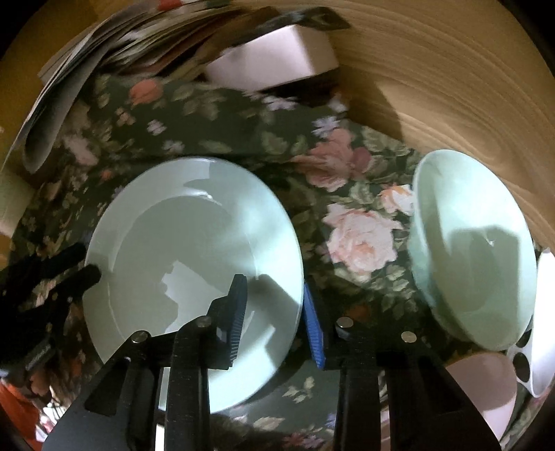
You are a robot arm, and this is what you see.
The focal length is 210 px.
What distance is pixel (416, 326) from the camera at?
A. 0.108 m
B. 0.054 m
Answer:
A
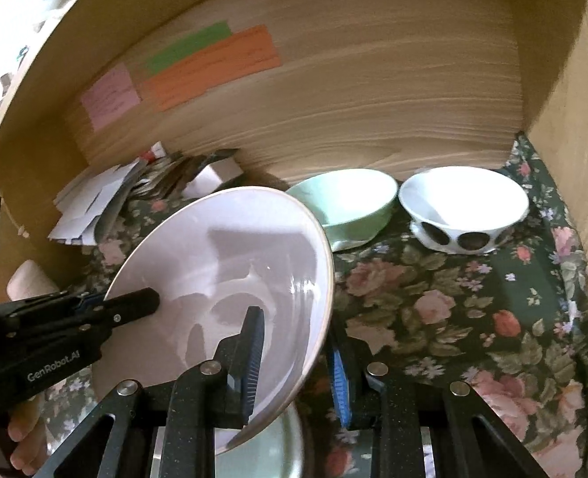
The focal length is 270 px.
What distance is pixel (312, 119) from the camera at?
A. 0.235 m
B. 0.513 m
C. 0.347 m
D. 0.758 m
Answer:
C
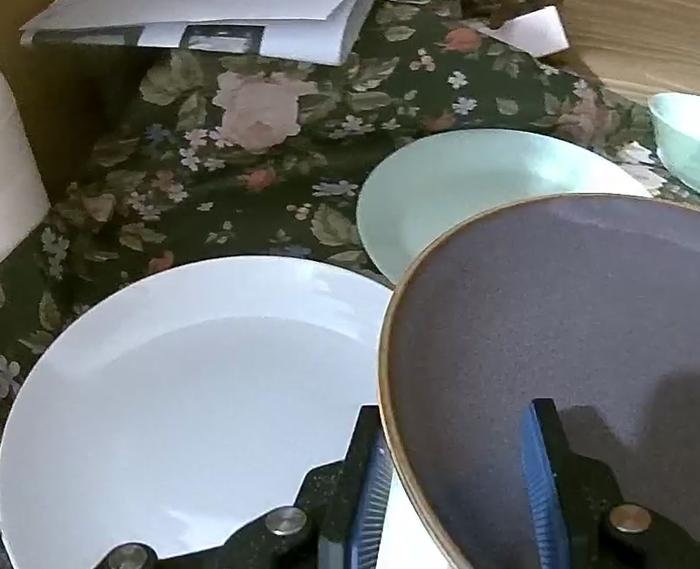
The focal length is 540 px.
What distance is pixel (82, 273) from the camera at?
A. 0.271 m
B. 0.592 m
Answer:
A
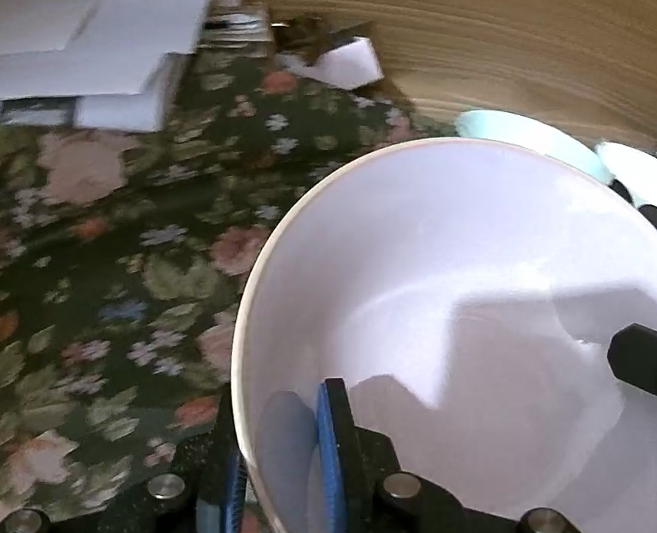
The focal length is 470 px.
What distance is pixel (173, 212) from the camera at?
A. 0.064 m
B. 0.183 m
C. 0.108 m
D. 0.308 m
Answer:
D
